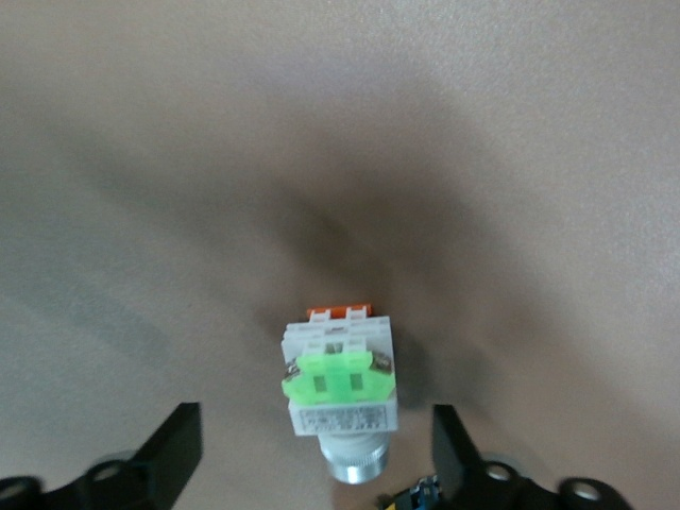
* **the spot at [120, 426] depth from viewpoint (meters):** 0.189
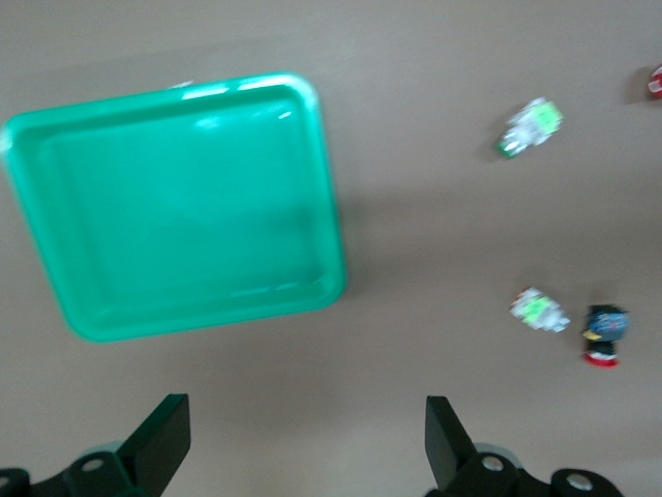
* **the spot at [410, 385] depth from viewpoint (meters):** 0.545
